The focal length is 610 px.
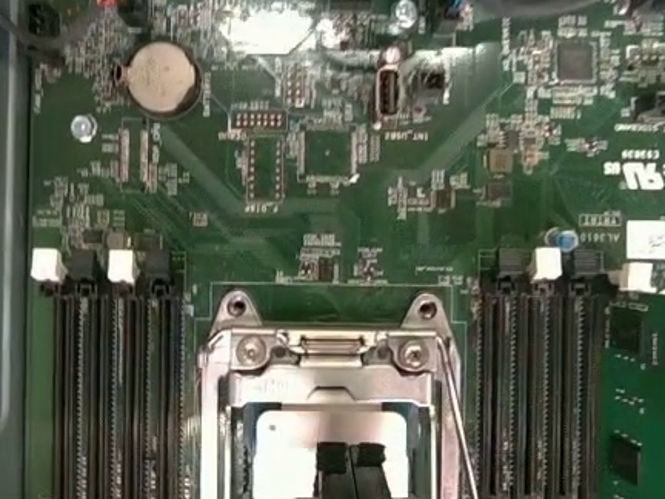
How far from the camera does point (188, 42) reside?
0.586 feet

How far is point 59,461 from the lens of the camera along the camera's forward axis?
17.7 centimetres

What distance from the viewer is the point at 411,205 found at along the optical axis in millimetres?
181

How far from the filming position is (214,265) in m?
0.179

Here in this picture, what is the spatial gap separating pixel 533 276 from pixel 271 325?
7.4 cm

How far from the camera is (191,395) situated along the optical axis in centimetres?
17.8

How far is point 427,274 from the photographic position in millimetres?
182

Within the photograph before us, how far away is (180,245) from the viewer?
0.179 m

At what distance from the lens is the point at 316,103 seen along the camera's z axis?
0.590 ft

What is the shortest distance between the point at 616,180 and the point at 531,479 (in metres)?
0.092

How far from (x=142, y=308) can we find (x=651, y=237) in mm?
152

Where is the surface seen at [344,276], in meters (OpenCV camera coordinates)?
(0.003, 0.008, 0.181)

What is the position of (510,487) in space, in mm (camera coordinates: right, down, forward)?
(52, 70, 181)

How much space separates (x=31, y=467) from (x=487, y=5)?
0.184m

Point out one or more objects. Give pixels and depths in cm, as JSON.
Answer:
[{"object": "motherboard", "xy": [336, 165], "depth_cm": 18.0}]
